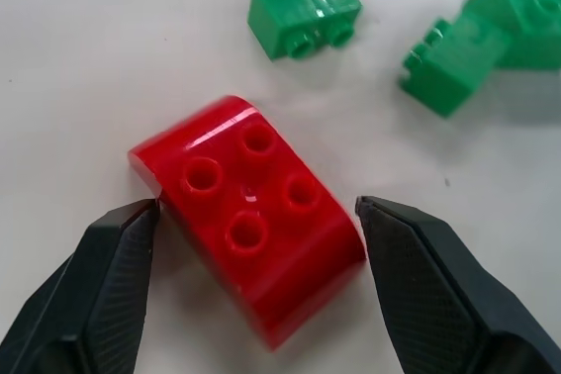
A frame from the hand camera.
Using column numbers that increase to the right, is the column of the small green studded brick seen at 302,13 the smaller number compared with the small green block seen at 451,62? yes
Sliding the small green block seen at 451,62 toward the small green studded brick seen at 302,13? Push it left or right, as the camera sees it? left
